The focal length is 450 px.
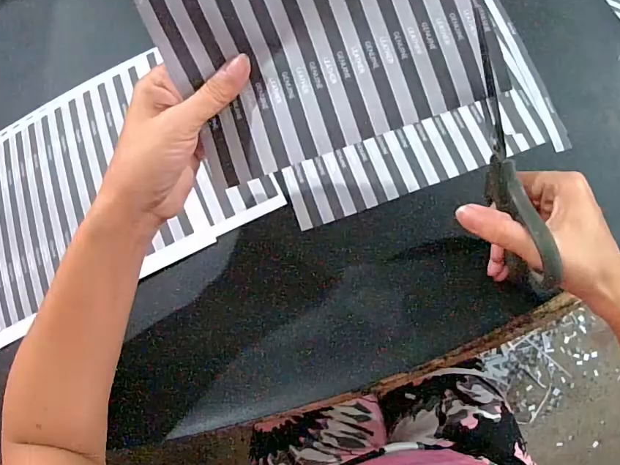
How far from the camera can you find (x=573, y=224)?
24.4 centimetres

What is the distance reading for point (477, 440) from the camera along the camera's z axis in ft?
1.529

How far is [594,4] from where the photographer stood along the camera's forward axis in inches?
15.36

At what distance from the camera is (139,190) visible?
255 millimetres

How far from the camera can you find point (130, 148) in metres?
0.251

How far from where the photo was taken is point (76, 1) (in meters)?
0.440

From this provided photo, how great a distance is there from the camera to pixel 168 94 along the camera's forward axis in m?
0.260

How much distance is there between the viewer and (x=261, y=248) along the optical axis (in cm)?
35.3

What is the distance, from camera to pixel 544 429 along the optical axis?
957mm

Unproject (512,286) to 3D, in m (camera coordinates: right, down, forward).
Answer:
(0.155, 0.046, 0.322)
